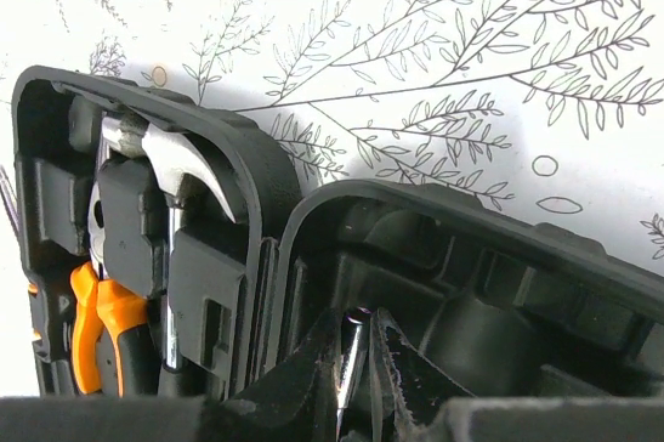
Input: In the OpenGL convention, where the camera looks down the negative z axis, which object has a z value nearer to zero, the hammer @ (181, 169) or the thin metal shaft @ (0, 176)?
[A] the thin metal shaft [B] the hammer
Output: B
Input: If I stand where the camera is, which way do I move my hand to go from the thin metal shaft @ (0, 176) to the hammer @ (181, 169), left or right?
[A] right [B] left
Output: A
Input: If the frame were rotated by two half-turns, where would the thin metal shaft @ (0, 176) sit relative to the hammer @ (181, 169), right or left?
[A] left [B] right
Output: A
Input: A robot must reject the incorrect claim about distance to the camera. Which does it reject: the thin metal shaft @ (0, 176) is nearer or the hammer @ (181, 169) is nearer?
[A] the hammer is nearer [B] the thin metal shaft is nearer
Output: B
